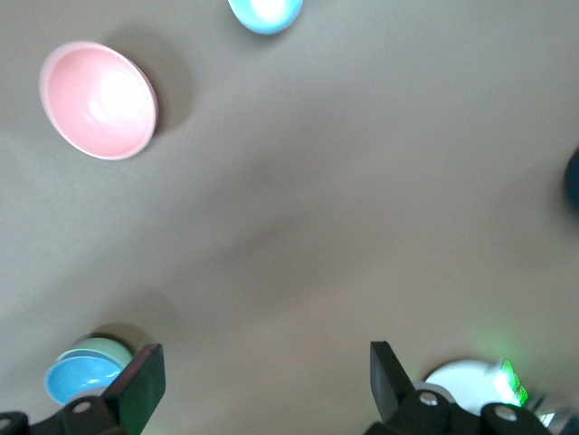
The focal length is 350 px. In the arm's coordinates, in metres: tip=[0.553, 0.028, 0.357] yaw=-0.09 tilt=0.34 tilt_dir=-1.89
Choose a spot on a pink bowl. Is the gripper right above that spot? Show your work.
Pink bowl: pixel (99, 101)
Spot straight below the gripper: (301, 151)
Error right in the image ≈ -0.263 m
Error up in the image ≈ 0.070 m
Image right, in the arm's axes = (cos(yaw), sin(yaw)) = (cos(-0.09), sin(-0.09)) = (0.996, -0.090)
Image up, in the arm's axes = (-sin(yaw), cos(yaw)) = (0.090, 0.996)
Move = error right × image right + error up × image up = -0.263 × (0.996, -0.090) + 0.070 × (0.090, 0.996) = (-0.256, 0.093) m
Goal = tip + move = (0.553, 0.028) + (-0.256, 0.093) = (0.297, 0.121) m
Length of the move = √((-0.256)² + 0.093²) = 0.272 m
Lined up (within 0.02 m)? 0.272 ≥ 0.02, so no
